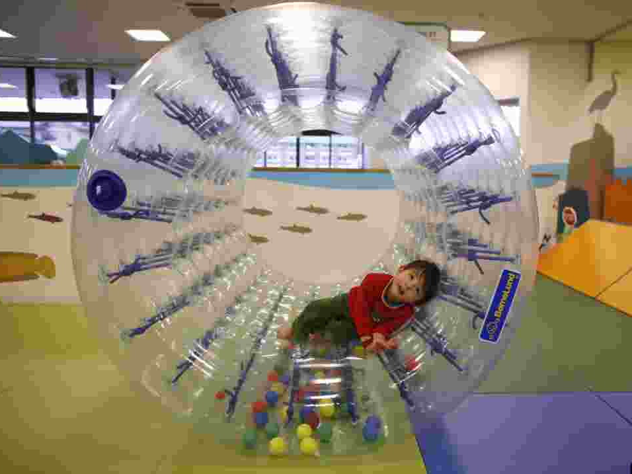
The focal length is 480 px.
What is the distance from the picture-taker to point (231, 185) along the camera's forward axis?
2.42 metres

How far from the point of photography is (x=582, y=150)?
6.66 m

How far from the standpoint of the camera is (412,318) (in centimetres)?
188

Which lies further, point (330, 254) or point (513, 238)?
point (330, 254)

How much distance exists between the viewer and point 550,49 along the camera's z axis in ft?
21.4

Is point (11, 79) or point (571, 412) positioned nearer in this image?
point (571, 412)

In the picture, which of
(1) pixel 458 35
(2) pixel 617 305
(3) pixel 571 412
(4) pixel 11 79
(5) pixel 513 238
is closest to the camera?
(5) pixel 513 238

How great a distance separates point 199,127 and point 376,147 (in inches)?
35.7

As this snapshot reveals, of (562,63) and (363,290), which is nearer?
(363,290)

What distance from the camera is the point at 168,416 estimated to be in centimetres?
187

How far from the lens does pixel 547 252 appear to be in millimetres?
4599

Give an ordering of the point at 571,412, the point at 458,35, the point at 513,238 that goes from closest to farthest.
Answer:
the point at 513,238 → the point at 571,412 → the point at 458,35

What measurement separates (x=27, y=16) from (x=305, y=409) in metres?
6.48

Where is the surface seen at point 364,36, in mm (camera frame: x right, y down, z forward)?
(160, -661, 1589)

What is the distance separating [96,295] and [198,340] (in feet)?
1.38

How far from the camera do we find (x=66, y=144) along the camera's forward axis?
8945 millimetres

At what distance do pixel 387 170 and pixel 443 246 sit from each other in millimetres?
1992

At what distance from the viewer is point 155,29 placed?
634 cm

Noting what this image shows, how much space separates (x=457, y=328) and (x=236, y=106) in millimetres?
1105

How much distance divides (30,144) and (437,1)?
4.79 meters

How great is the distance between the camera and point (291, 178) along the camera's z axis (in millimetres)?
3677

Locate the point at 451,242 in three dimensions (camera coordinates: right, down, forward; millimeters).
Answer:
(497, 22, 1766)

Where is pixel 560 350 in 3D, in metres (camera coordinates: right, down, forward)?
(1.33, 0.61, 2.62)
